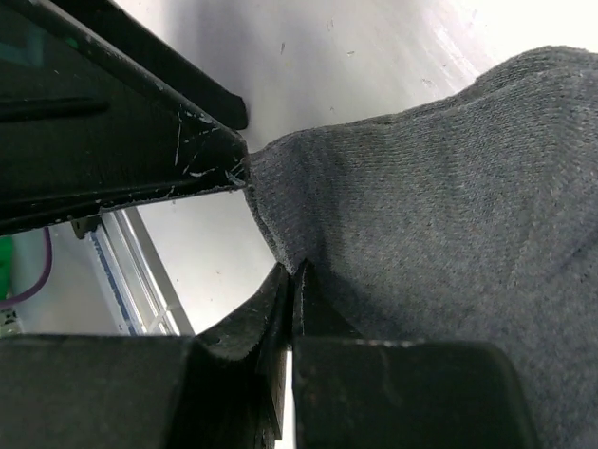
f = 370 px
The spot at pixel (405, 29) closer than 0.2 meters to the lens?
Yes.

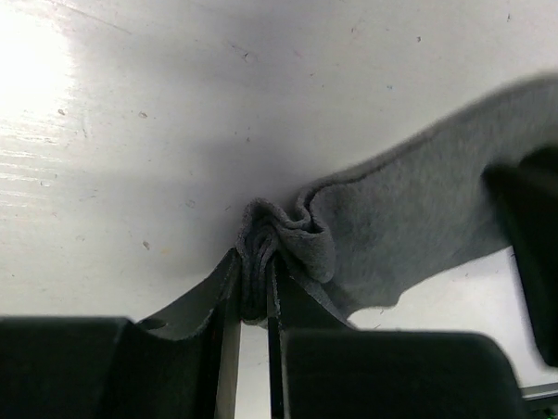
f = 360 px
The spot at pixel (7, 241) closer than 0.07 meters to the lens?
No.

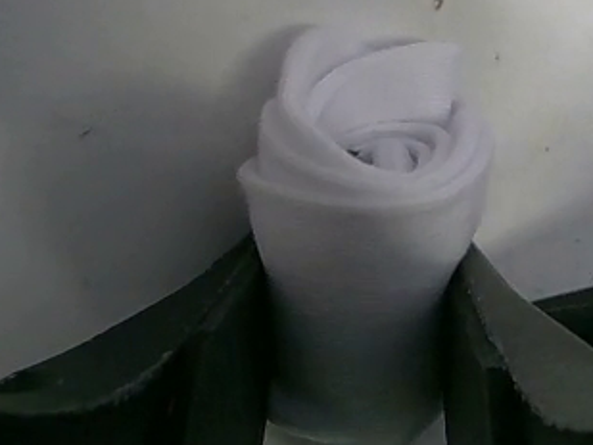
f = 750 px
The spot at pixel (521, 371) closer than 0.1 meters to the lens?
Yes.

